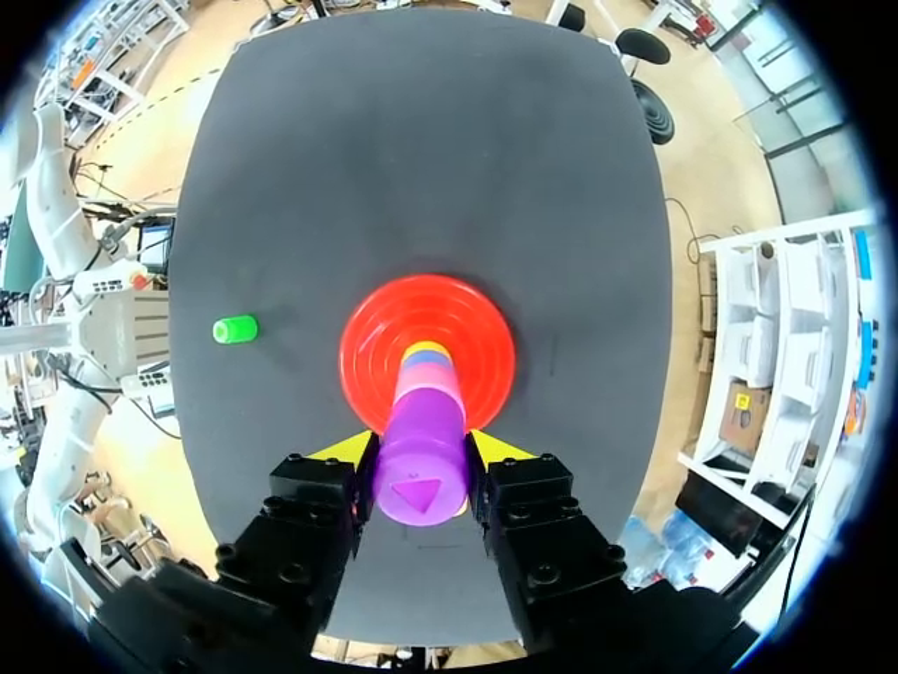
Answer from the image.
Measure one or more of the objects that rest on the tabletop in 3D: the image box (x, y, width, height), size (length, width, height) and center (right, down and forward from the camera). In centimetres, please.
green cup: [213, 315, 45, 29]; [2.8, 2.6, 5.3]; [-21.8, -0.6, 25.3] cm

